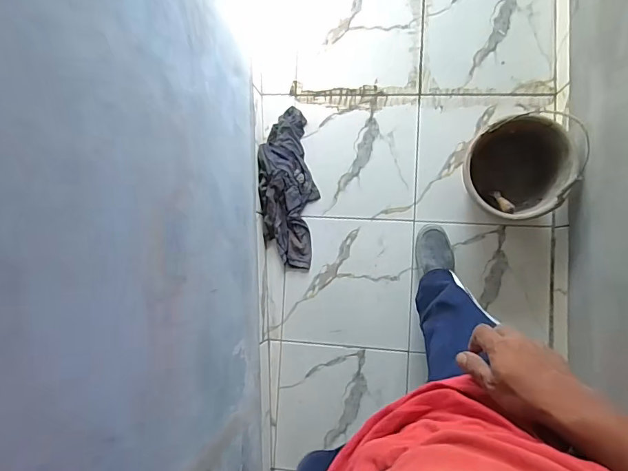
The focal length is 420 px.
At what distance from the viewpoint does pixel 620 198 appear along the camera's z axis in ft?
3.023

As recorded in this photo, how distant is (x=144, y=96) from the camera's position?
0.673 meters

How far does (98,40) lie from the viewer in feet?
1.846

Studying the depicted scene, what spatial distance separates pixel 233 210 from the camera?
107.1cm

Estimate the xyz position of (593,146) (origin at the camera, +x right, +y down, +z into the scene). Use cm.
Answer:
(67.7, -21.6, 102.8)

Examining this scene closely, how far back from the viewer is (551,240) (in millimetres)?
1260

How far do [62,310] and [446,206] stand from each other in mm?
1094

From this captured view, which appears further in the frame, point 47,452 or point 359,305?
point 359,305

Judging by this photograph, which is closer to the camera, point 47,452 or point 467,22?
point 47,452

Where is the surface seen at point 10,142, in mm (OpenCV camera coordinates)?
(-307, -94, 429)

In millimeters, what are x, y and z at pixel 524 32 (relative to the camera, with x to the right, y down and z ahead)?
(654, -633, 1317)

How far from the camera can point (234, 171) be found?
43.02 inches

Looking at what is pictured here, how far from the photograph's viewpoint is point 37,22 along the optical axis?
461 millimetres

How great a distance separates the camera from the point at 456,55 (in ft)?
4.371

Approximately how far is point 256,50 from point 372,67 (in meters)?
0.390

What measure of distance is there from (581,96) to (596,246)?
390mm

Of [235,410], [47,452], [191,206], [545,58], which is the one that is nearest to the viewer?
[47,452]

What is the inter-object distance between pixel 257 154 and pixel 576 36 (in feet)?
3.100

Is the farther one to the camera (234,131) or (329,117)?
(329,117)

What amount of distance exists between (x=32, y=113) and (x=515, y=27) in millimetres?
1374

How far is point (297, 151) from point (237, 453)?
884mm

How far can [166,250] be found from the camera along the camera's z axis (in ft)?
2.376

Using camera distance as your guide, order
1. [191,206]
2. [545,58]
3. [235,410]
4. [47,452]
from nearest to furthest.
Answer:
[47,452] < [191,206] < [235,410] < [545,58]
